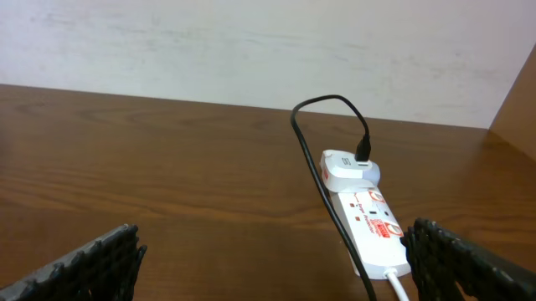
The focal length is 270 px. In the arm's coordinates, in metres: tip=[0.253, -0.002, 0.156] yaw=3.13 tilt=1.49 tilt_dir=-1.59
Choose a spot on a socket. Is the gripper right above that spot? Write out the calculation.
Socket: at (373, 221)
Going straight down, the gripper lands: below the image
Error right in the image ≈ 0.134 m
Error up in the image ≈ 0.167 m
Image right, in the arm's axes = (cos(yaw), sin(yaw)) = (cos(3.13), sin(3.13)) = (-1.000, 0.012)
Image up, in the arm's axes = (-sin(yaw), cos(yaw)) = (-0.012, -1.000)
Move = error right × image right + error up × image up = 0.134 × (-1.000, 0.012) + 0.167 × (-0.012, -1.000) = (-0.136, -0.165) m
Goal = tip + move = (0.253, -0.002) + (-0.136, -0.165) = (0.117, -0.167) m
Distance to move = √((-0.136)² + (-0.165)²) = 0.214 m
Lined up (within 0.02 m)? 0.214 ≥ 0.02, so no
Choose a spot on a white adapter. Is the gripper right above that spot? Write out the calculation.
White adapter: at (347, 170)
Going straight down, the gripper lands: below the image
Error right in the image ≈ 0.111 m
Error up in the image ≈ 0.222 m
Image right, in the arm's axes = (cos(yaw), sin(yaw)) = (cos(3.13), sin(3.13)) = (-1.000, 0.012)
Image up, in the arm's axes = (-sin(yaw), cos(yaw)) = (-0.012, -1.000)
Move = error right × image right + error up × image up = 0.111 × (-1.000, 0.012) + 0.222 × (-0.012, -1.000) = (-0.114, -0.221) m
Goal = tip + move = (0.253, -0.002) + (-0.114, -0.221) = (0.139, -0.223) m
Distance to move = √((-0.114)² + (-0.221)²) = 0.249 m
Lined up (within 0.02 m)? 0.249 ≥ 0.02, so no
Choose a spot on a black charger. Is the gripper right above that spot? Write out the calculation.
Black charger: at (363, 150)
Going straight down, the gripper lands: below the image
Error right in the image ≈ 0.133 m
Error up in the image ≈ 0.245 m
Image right, in the arm's axes = (cos(yaw), sin(yaw)) = (cos(3.13), sin(3.13)) = (-1.000, 0.012)
Image up, in the arm's axes = (-sin(yaw), cos(yaw)) = (-0.012, -1.000)
Move = error right × image right + error up × image up = 0.133 × (-1.000, 0.012) + 0.245 × (-0.012, -1.000) = (-0.136, -0.243) m
Goal = tip + move = (0.253, -0.002) + (-0.136, -0.243) = (0.117, -0.245) m
Distance to move = √((-0.136)² + (-0.243)²) = 0.278 m
Lined up (within 0.02 m)? 0.278 ≥ 0.02, so no
